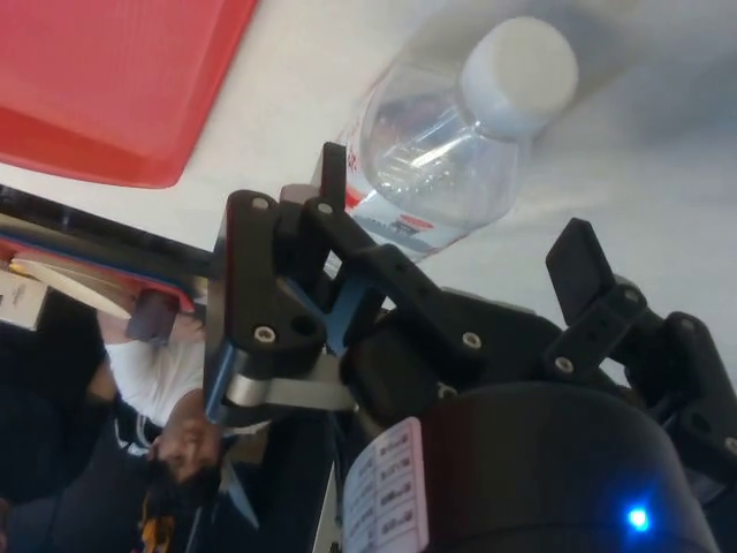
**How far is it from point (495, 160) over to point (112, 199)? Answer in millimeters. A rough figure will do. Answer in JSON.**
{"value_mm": 436}

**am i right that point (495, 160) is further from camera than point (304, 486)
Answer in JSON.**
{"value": false}

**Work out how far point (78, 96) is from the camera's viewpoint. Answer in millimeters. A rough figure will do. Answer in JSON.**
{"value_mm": 392}

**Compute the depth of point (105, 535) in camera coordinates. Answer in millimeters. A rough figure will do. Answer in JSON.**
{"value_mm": 3578}

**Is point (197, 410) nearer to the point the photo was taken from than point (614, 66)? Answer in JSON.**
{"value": false}

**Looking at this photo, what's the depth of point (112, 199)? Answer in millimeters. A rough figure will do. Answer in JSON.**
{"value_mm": 590}

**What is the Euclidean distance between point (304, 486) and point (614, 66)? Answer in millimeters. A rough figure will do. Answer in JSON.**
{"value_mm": 2966}

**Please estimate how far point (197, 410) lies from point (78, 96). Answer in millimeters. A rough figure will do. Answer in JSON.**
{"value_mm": 1566}

